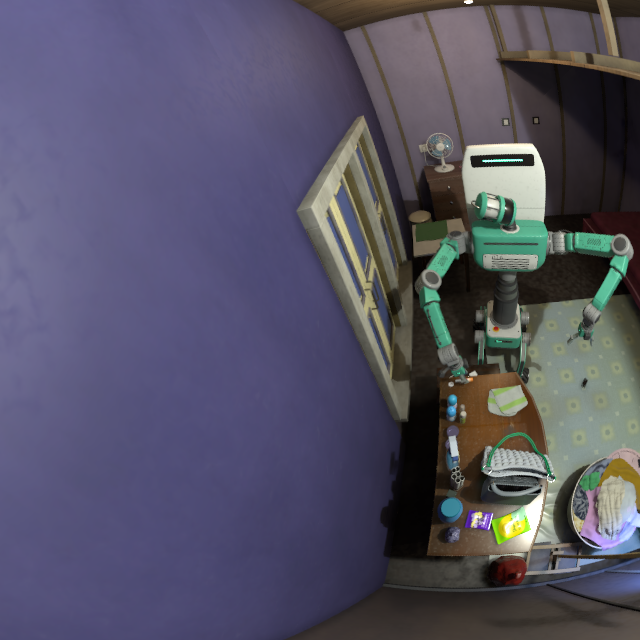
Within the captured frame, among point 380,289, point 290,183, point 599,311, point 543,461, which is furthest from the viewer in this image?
point 380,289

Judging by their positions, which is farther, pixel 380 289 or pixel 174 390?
pixel 380 289

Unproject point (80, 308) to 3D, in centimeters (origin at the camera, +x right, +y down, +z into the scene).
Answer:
(-23.4, -1.1, 21.9)

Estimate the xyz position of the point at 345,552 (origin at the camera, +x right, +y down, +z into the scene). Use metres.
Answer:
(0.082, 0.745, 0.730)

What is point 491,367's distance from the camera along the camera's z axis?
4.993ft

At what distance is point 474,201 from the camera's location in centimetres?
116.1

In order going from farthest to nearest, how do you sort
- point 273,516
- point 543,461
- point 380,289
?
point 380,289 > point 543,461 > point 273,516

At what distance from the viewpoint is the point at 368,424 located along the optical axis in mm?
1018

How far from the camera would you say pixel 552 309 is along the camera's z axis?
191.7 cm

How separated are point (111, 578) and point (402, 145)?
3.41 metres

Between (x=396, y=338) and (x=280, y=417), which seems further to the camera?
(x=396, y=338)

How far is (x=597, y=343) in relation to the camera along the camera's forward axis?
5.037 ft

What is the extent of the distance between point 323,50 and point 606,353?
2.74 m

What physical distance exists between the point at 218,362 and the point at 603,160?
4108 mm

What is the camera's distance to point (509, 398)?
42.60 inches

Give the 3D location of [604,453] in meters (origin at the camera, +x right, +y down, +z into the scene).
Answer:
(1.788, 0.839, 1.074)

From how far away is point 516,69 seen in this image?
160.2 cm

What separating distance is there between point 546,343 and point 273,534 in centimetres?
226.3

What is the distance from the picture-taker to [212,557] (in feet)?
1.01

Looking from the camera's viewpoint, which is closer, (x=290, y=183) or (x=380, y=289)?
(x=290, y=183)

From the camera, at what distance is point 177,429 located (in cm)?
31.3

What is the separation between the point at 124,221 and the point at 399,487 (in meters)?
1.83

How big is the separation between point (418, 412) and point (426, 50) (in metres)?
3.17
